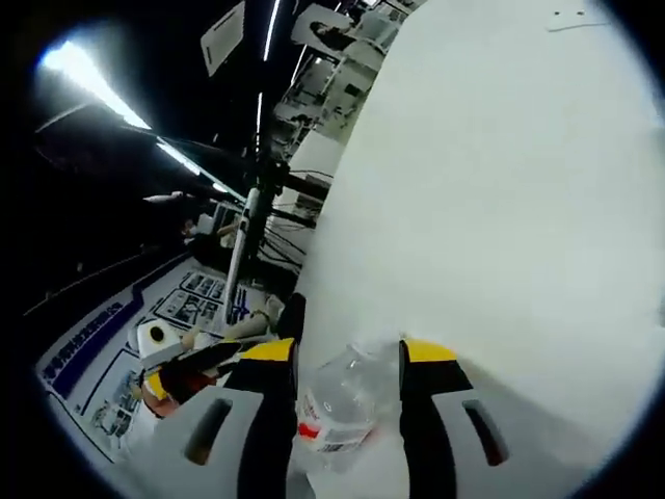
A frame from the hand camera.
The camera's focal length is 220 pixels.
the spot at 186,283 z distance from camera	3001mm.
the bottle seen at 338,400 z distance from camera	124mm.
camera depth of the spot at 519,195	99mm.
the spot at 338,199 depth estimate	400mm.
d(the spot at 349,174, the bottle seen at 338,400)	356mm.
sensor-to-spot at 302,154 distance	1713mm.
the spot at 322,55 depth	3651mm.
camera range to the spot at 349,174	390mm.
